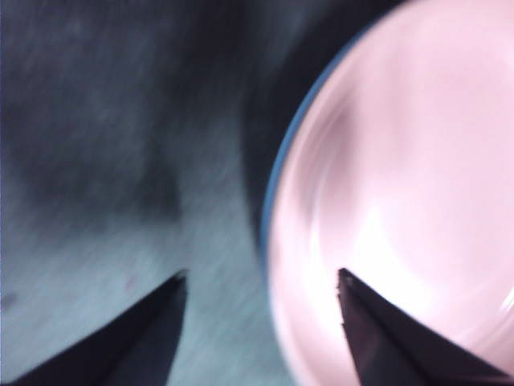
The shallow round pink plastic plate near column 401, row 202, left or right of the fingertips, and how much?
Roughly 6.4 cm to the right for the shallow round pink plastic plate near column 401, row 202.
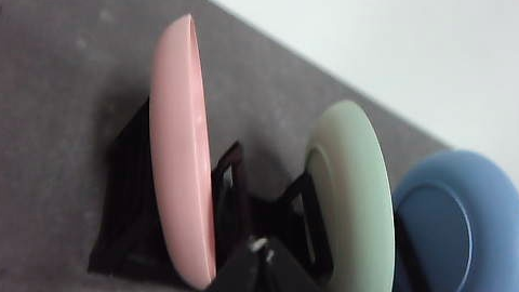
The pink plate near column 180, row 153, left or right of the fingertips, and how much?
Roughly 4.5 cm to the left for the pink plate near column 180, row 153.
